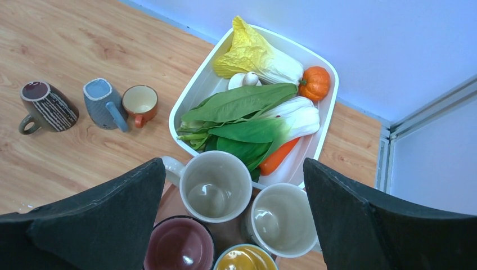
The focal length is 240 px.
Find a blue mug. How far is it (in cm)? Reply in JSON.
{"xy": [108, 113], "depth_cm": 43.1}
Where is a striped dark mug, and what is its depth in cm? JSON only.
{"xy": [53, 113], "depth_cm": 41.1}
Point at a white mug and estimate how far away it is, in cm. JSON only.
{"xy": [277, 222], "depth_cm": 42.4}
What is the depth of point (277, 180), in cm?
48.6
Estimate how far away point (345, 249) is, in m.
0.090
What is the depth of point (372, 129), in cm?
60.1
